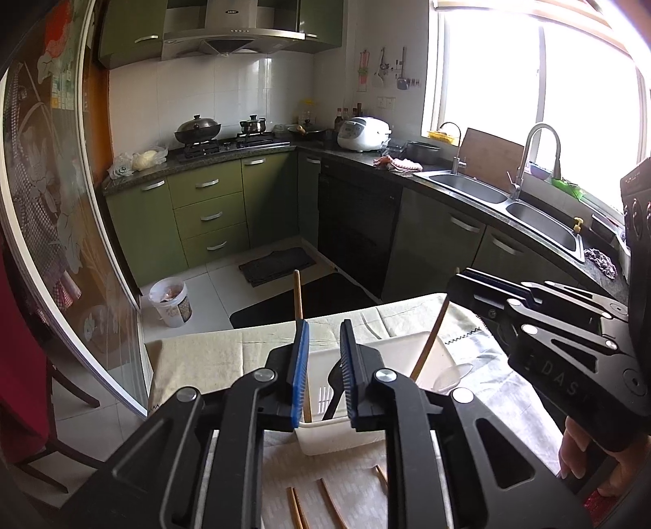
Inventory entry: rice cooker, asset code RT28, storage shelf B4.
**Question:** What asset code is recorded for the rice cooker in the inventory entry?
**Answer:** The recorded asset code for the rice cooker is RT28.

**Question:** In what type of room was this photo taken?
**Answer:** A home kitchen

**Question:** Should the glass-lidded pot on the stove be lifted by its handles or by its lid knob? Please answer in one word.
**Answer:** Handles

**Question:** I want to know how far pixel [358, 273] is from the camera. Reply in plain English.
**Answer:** Roughly 58.7 inches.

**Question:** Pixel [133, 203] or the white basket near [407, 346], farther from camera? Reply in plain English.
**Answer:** I think pixel [133, 203].

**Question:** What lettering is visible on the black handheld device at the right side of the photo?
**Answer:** The black device is marked with the letters "DAS".

